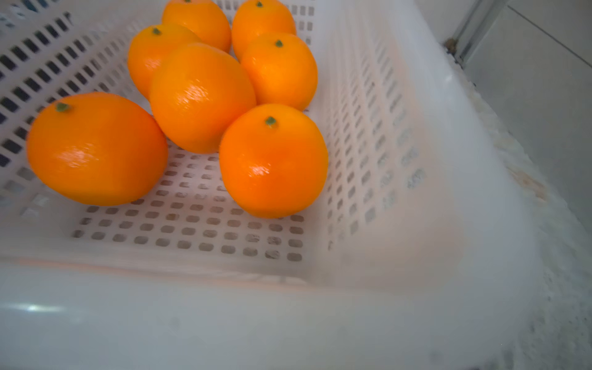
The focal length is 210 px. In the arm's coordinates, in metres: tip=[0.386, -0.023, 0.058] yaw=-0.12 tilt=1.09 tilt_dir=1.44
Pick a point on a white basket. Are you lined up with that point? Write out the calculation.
White basket: pixel (155, 298)
Where the gripper would land, going straight down: (286, 325)
Offset right in the image: about -0.030 m
Offset up in the image: about -0.006 m (as if seen from straight overhead; perspective puts the point's pixel above the landing spot)
Image right, in the arm's axes = (cos(yaw), sin(yaw)) = (cos(-0.12), sin(-0.12)) = (0.993, -0.120)
Image up, in the arm's axes = (-sin(yaw), cos(yaw)) = (0.120, 0.993)
Move = offset right * image right + offset up * image up = -0.030 * (0.993, -0.120) + (-0.006) * (0.120, 0.993) = (-0.031, -0.002) m
Target = tip + move = (0.386, -0.023) + (-0.031, -0.002) = (0.355, -0.025) m
Length of the move = sqrt((-0.031)^2 + (-0.002)^2) = 0.031 m
Lined up (within 0.02 m)? 0.031 >= 0.02, so no
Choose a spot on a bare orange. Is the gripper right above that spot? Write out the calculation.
Bare orange: pixel (262, 17)
Where the gripper would land, going straight down: (286, 325)
Offset right in the image: about -0.029 m
Offset up in the image: about 0.246 m
Image right, in the arm's axes = (cos(yaw), sin(yaw)) = (cos(-0.12), sin(-0.12)) = (0.993, -0.120)
Image up, in the arm's axes = (-sin(yaw), cos(yaw)) = (0.120, 0.993)
Move = offset right * image right + offset up * image up = -0.029 * (0.993, -0.120) + 0.246 * (0.120, 0.993) = (0.001, 0.248) m
Target = tip + move = (0.386, -0.023) + (0.001, 0.248) = (0.387, 0.225) m
Length of the move = sqrt(0.001^2 + 0.248^2) = 0.248 m
Lined up (within 0.02 m)? 0.248 >= 0.02, so no
